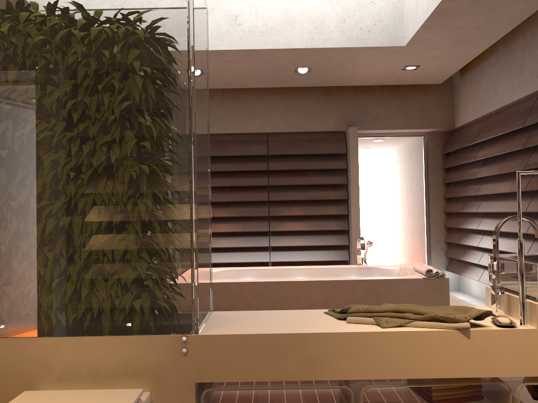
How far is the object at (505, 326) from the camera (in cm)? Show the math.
Edge pixels: (491, 322), (516, 323)
True size ≈ 8.2 cm
Size in pixels = √((516 - 491)² + (323 - 322)²) = 25 px
Focal length ≈ 470 px
Depth = focal length × true size / size in pixels = 470 × 8.2 / 25 = 154.2 cm
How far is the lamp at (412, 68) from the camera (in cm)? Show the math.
Edge pixels: (403, 67), (418, 67)
True size ≈ 16.4 cm
Size in pixels = 418 - 403 = 15 px
Depth = focal length × true size / size in pixels = 470 × 16.4 / 15 = 513.9 cm
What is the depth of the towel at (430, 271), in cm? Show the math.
Edge pixels: (412, 266), (444, 277)
True size ≈ 25.2 cm
Size in pixels = √((444 - 412)² + (277 - 266)²) = 34 px
Depth = focal length × true size / size in pixels = 470 × 25.2 / 34 = 348.4 cm
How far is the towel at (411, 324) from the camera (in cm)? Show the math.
Edge pixels: (346, 320), (470, 326)
True size ≈ 43.1 cm
Size in pixels = √((470 - 346)² + (326 - 320)²) = 124 px
Depth = focal length × true size / size in pixels = 470 × 43.1 / 124 = 163.4 cm
